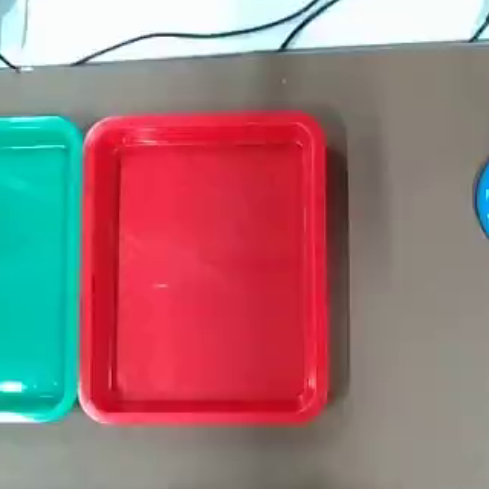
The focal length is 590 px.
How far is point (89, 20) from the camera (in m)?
0.685
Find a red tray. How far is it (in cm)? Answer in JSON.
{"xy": [204, 294], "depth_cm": 64.9}
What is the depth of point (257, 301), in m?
0.645
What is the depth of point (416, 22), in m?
0.667
